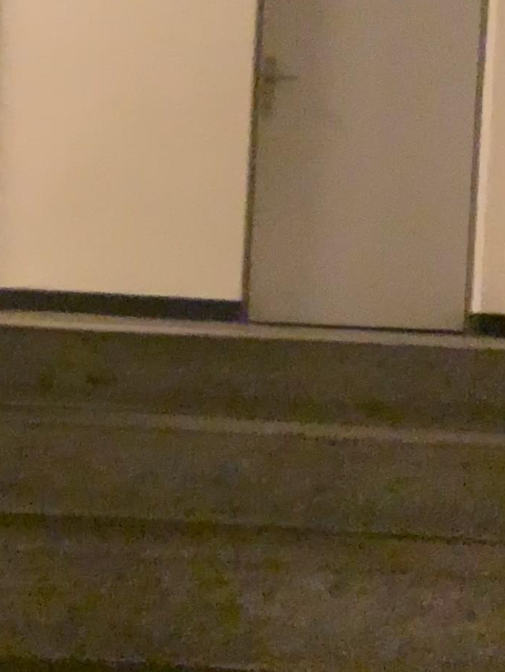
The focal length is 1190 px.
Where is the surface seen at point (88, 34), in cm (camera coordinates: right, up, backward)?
(-66, 121, -471)

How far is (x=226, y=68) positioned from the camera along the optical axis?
4723 mm

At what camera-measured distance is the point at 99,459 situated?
6.85 feet

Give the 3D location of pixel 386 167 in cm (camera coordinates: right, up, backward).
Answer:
(55, 69, -488)

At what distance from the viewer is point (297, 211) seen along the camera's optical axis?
487 centimetres

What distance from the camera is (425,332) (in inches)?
104

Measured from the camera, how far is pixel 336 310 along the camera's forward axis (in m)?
4.87

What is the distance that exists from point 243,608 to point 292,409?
2.01 feet

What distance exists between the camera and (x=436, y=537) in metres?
1.94

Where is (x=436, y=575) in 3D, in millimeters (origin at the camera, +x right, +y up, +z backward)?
(269, -352, -1771)

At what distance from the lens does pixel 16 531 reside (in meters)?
1.89

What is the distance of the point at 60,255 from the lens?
15.5ft

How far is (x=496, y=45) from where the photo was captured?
4.89 meters
